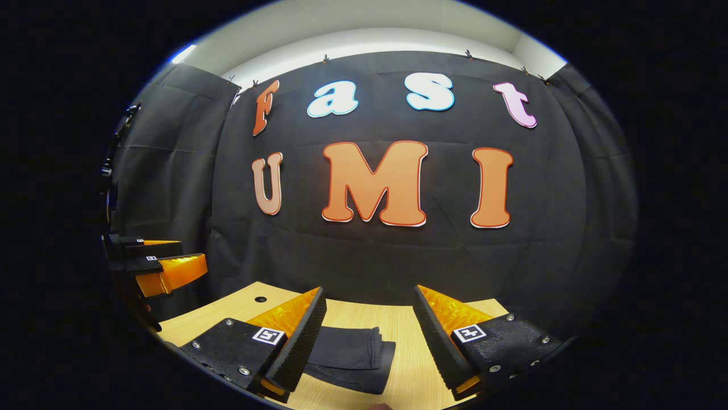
Q1. What's the distance from my viewpoint to the spot at pixel 510,153?
(A) 81.1cm
(B) 49.0cm
(C) 29.6cm
A1. B

Q2. Give me the range from the camera to the spot at pixel 371,85.
(A) 33.7cm
(B) 19.0cm
(C) 105.1cm
(D) 59.5cm
A2. D

Q3. Compute the depth of the spot at pixel 310,301 in camera coordinates.
(A) 12.3cm
(B) 7.7cm
(C) 4.8cm
(D) 3.0cm
A3. A

